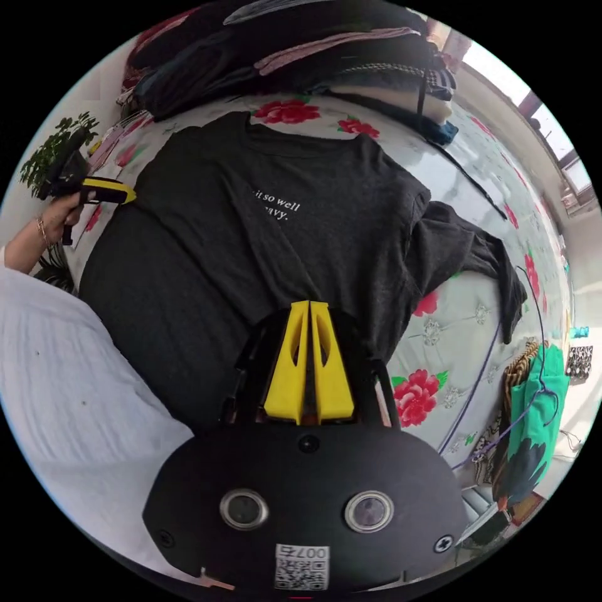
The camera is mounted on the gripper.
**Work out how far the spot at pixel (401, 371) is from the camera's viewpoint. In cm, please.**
17.1cm

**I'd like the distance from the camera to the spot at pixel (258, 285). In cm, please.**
17.7cm

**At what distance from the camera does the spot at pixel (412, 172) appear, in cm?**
20.1cm

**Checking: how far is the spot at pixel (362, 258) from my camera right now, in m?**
0.175m

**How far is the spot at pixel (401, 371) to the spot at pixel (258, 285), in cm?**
18.3cm

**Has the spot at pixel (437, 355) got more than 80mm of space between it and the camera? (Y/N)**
Y

